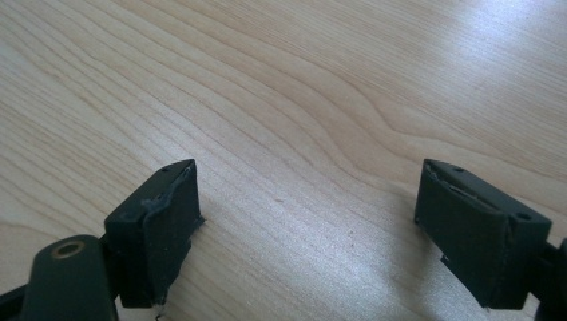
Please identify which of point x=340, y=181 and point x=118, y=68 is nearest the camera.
Point x=340, y=181
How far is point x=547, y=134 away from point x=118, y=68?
Approx. 19.4 cm
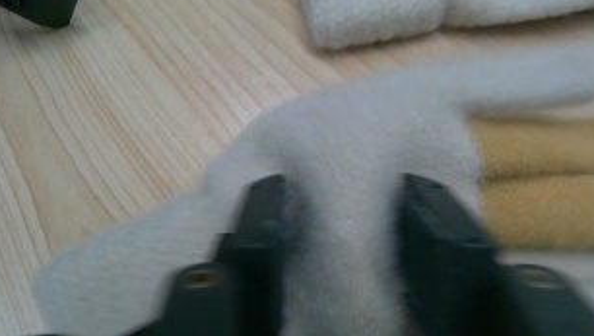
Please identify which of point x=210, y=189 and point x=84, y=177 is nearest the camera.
Point x=210, y=189
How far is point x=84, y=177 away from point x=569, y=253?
Approx. 15.9 cm
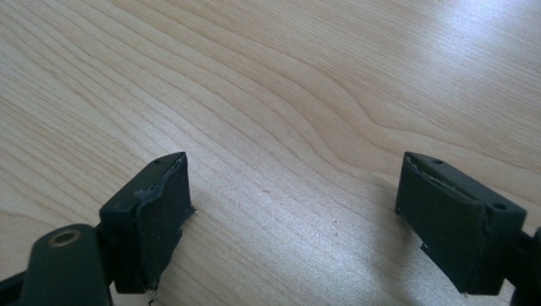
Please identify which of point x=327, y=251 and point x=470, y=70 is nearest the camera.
Point x=327, y=251
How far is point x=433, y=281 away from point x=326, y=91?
Approx. 8.7 cm
